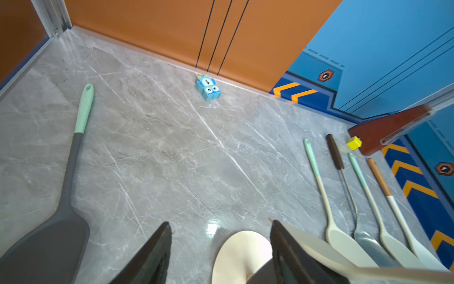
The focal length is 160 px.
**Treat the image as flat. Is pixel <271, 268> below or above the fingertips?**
below

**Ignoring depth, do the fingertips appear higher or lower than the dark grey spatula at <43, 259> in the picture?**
higher

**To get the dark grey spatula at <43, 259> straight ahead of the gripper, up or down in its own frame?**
down

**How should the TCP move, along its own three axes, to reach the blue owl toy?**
left 0.04 m, up 0.02 m, forward 0.38 m

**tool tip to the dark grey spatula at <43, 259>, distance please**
0.24 m

